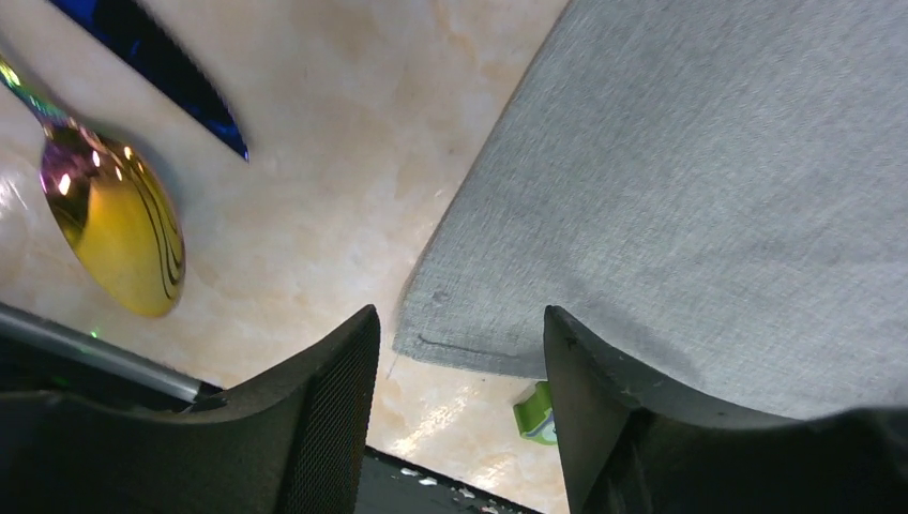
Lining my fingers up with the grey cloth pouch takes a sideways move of 94 mm to the right.
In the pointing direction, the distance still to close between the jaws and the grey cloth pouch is 65 mm.
